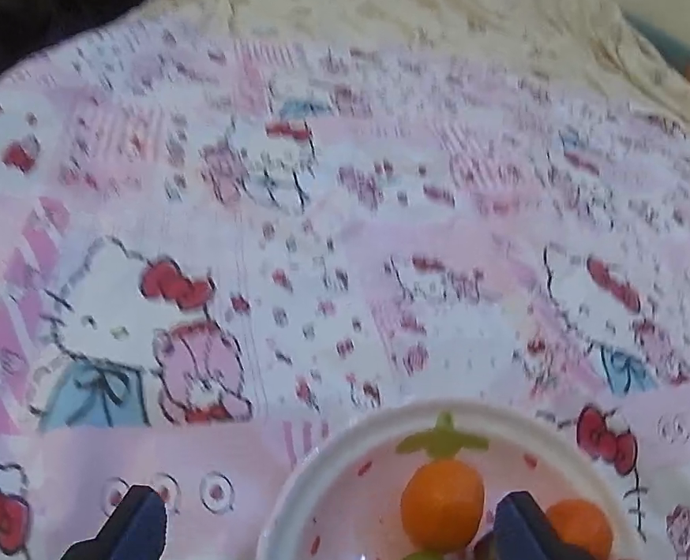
**Guess how far the point at (92,5) is from the lens. Don't use digits.**
Seventy-five centimetres.

**So how far away from us is the point at (489,52) in this picture? Don't use digits.**
Eighty-seven centimetres.

**The point at (587,326) or the point at (459,441), which one's closer?**
The point at (459,441).

**The point at (587,326) and the point at (515,419): distance? Don't use digits.**
Twelve centimetres.

